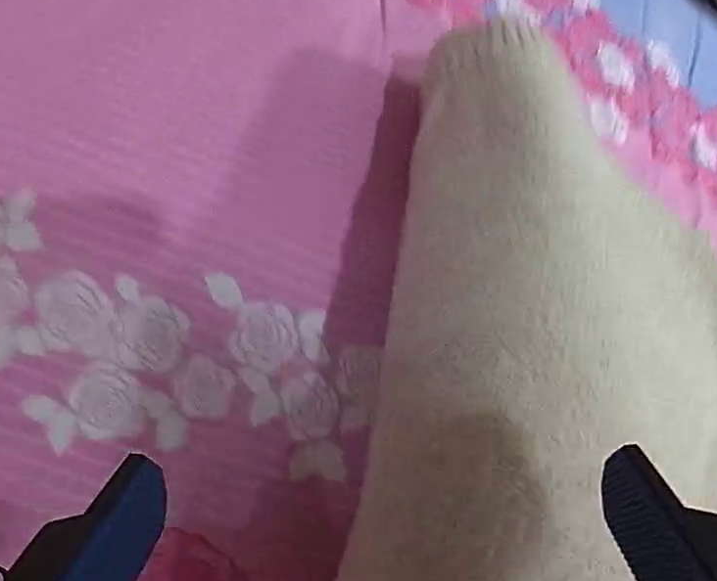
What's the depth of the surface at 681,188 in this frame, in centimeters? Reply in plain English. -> The surface at 681,188 sits 36.5 cm from the camera.
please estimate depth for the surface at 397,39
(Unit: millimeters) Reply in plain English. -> The surface at 397,39 has a depth from the camera of 277 mm.
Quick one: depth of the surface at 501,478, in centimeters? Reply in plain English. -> Relative to the camera, the surface at 501,478 sits at a depth of 15.7 cm.
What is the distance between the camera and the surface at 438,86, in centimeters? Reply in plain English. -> The camera is separated from the surface at 438,86 by 22.3 cm.
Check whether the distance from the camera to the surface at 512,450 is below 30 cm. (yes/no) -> yes
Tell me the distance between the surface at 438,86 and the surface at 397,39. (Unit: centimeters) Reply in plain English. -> The distance from the surface at 438,86 to the surface at 397,39 is 7.0 cm.
